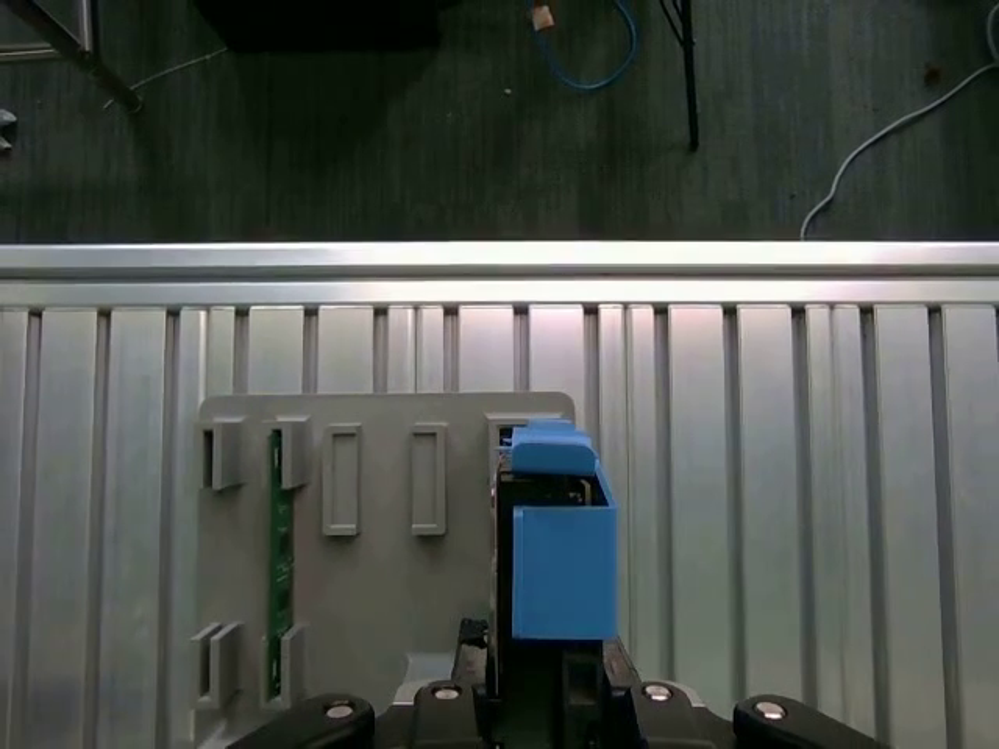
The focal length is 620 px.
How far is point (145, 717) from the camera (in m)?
0.336
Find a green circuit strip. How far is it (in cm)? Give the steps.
Location: (283, 521)
Edge pixels: (280, 433), (280, 693)
Size in pixels = 693 - 433 = 260 px
Physical size: about 13.2 cm
Depth = focal length * physical size / size in pixels = 620 * 13.2 / 260 = 31.5 cm
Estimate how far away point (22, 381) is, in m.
0.345
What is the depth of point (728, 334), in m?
0.356
